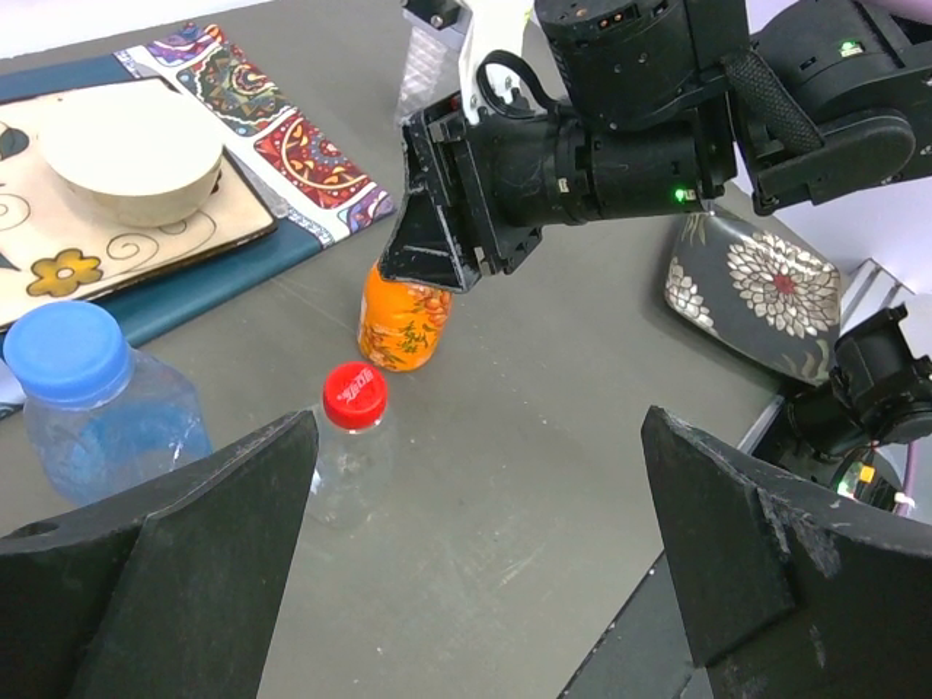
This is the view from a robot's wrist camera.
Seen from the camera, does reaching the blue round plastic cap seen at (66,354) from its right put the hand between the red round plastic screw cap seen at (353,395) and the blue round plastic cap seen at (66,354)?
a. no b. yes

b.

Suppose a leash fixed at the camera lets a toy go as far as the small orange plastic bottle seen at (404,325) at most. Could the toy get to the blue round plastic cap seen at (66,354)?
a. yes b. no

a.

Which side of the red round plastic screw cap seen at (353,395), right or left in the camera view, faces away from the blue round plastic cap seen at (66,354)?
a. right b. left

a.

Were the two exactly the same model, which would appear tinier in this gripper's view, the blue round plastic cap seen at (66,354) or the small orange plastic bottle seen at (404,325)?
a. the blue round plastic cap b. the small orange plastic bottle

b.

